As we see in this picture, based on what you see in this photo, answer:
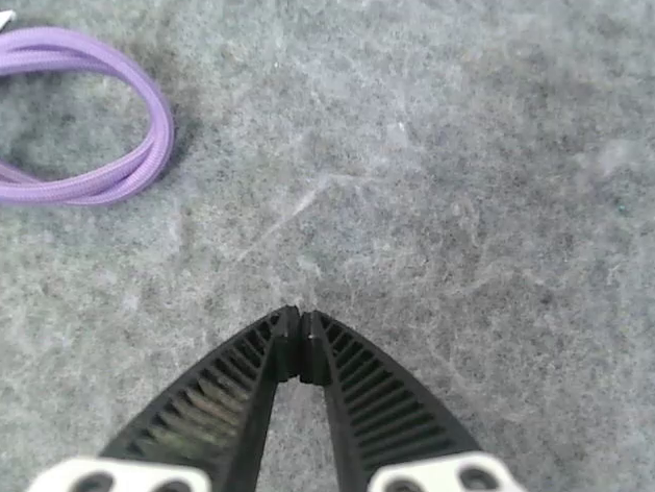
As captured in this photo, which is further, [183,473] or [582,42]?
[582,42]

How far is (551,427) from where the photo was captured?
135 mm

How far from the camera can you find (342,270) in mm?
140

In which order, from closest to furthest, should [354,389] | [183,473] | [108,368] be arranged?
1. [183,473]
2. [354,389]
3. [108,368]

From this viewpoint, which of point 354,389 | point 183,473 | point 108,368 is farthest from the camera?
point 108,368

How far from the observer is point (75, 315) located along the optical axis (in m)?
0.136

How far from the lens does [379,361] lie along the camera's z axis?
0.105m

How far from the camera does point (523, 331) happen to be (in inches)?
5.45

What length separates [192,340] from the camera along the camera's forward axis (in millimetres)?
137

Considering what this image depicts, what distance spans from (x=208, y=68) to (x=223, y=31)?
0.042 ft

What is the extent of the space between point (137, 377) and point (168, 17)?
109mm

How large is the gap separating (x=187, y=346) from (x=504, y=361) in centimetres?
9.1

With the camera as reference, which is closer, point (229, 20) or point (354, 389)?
point (354, 389)

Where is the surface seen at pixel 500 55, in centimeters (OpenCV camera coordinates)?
(5.5, -6.1, 15.0)

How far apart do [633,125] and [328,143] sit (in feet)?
0.321

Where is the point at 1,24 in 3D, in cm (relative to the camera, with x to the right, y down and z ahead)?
(-9.2, -6.2, 13.3)

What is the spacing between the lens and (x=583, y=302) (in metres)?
0.140

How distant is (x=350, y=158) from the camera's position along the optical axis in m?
0.144

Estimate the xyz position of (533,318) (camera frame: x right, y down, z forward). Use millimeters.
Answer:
(62, 22, 139)

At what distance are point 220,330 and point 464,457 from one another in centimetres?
8.3

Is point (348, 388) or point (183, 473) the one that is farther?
point (348, 388)

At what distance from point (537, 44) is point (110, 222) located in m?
0.144

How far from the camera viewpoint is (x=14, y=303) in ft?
0.447
